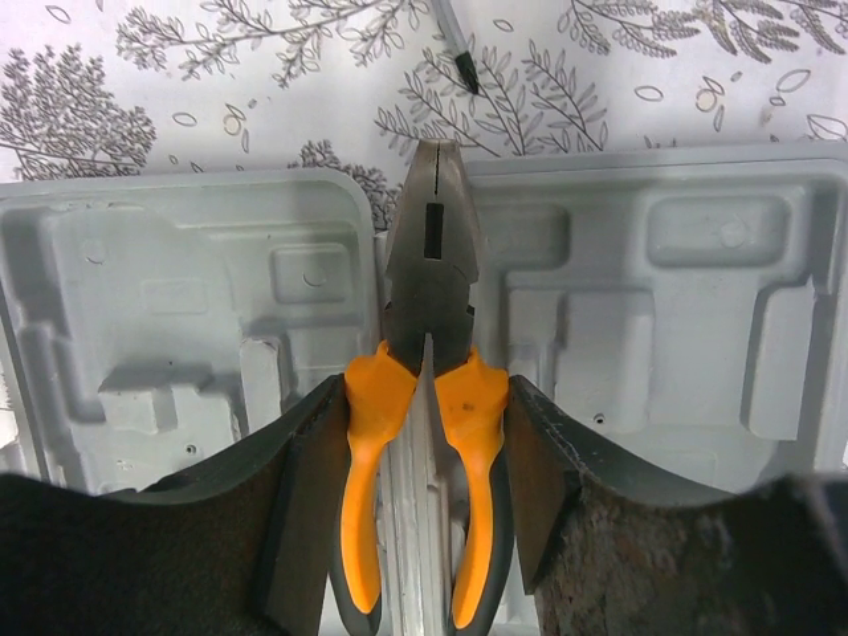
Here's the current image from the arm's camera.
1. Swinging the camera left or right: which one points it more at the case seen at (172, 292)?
left
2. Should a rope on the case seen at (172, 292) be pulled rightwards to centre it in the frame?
yes
